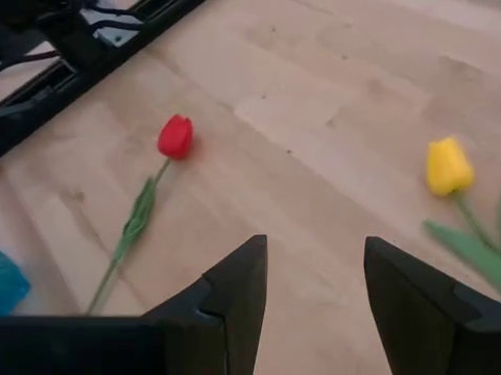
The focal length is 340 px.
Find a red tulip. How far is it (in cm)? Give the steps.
Pixel: (174, 135)
Edges: (168, 156), (187, 117)
Apparent size = √((187 - 168)² + (156 - 117)²) = 43 px
Actual size ≈ 4.6 cm
Depth = focal length · actual size / apparent size = 340 · 4.6 / 43 = 36.4 cm
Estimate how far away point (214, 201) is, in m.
0.325
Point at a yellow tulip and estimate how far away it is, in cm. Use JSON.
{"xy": [448, 165], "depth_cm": 25.8}
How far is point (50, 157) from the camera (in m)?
0.408
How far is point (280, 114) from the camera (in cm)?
36.1
